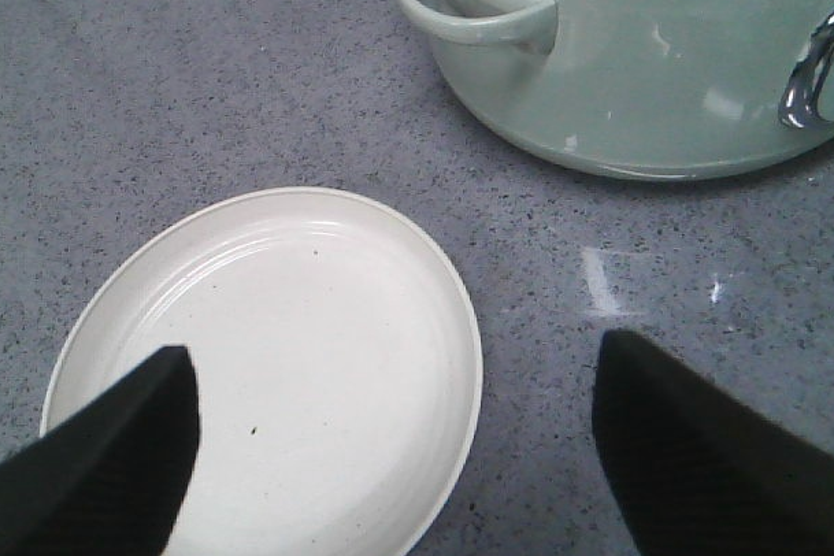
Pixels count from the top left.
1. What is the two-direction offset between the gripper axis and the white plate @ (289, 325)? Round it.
left 0.05 m / down 0.10 m
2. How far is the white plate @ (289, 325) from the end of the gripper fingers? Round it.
0.22 m
